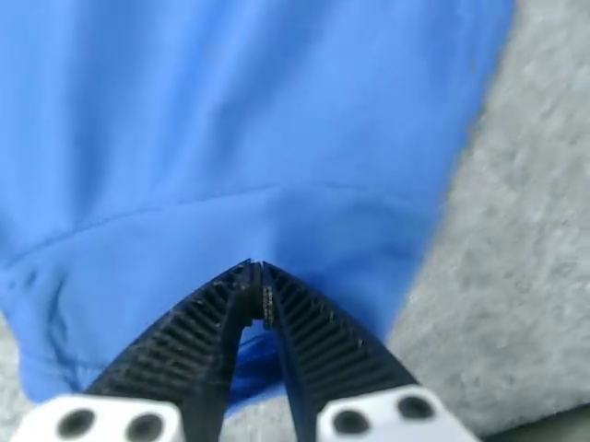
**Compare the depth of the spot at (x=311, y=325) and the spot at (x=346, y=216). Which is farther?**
The spot at (x=346, y=216).

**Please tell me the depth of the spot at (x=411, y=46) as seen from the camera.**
12 cm.

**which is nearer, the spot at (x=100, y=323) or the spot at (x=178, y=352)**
The spot at (x=178, y=352).

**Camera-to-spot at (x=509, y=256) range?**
14 cm.

